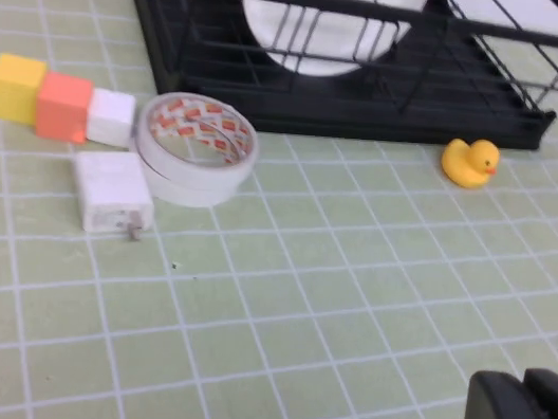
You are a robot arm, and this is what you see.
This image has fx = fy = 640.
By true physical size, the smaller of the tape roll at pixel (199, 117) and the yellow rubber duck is the yellow rubber duck.
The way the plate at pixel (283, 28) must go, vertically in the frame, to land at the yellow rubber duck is down.
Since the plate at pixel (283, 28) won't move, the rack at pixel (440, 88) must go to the left in the image to meet it.
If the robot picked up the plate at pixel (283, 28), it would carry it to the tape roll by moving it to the left in the frame.
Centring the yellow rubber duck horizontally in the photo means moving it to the left.
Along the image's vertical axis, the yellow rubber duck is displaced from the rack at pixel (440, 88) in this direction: down.
